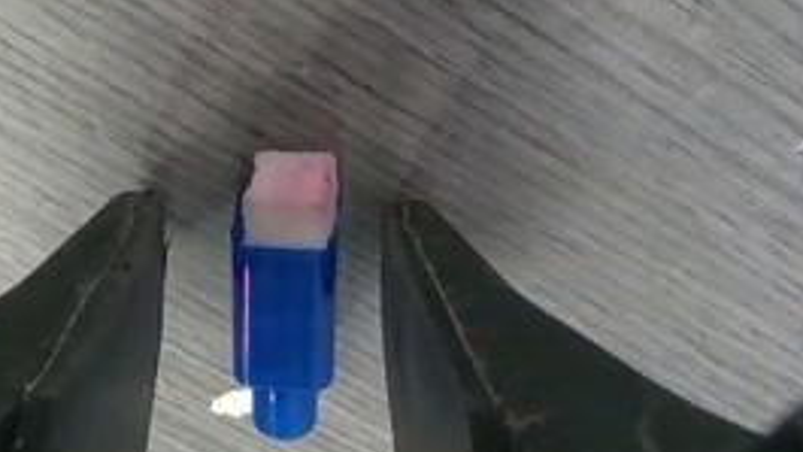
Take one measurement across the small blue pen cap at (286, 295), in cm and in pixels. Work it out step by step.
True size ≈ 1.2 cm
Edge pixels: (233, 294), (333, 296)
Size in pixels = √((333 - 233)² + (296 - 294)²) = 100 px
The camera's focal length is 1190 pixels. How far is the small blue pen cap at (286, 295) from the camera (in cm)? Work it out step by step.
Depth = focal length · true size / size in pixels = 1190 · 1.2 / 100 = 14.3 cm
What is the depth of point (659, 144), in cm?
14.1
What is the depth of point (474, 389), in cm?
8.4
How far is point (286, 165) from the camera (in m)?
0.144
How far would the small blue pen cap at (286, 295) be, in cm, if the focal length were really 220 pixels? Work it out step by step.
Depth = focal length · true size / size in pixels = 220 · 1.2 / 100 = 2.6 cm
